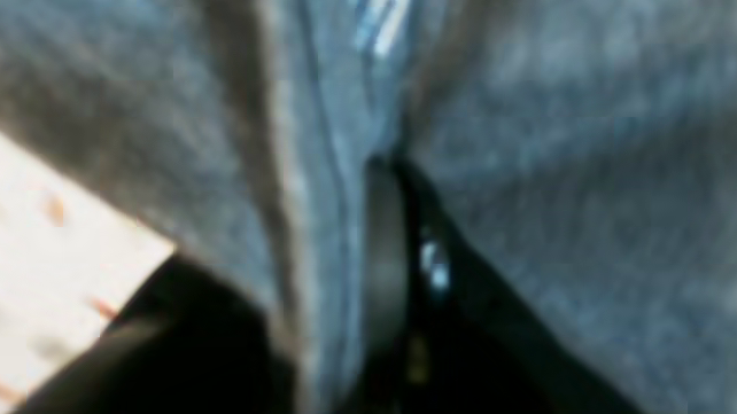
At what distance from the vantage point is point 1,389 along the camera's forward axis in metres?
0.162

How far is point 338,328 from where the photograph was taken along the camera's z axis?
9.4cm

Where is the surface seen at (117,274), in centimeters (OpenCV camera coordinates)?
(-5.8, 1.6, 13.9)

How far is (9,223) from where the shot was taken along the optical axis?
13.9 centimetres

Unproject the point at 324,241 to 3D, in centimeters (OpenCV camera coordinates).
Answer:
(-0.7, 0.6, 9.8)

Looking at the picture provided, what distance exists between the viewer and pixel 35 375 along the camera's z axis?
0.157 metres

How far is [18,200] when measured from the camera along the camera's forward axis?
5.35 inches

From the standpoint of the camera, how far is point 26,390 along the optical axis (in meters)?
0.160

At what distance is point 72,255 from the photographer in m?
0.139

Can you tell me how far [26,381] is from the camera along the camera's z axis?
159 millimetres

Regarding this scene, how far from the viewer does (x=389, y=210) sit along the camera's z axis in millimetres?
100
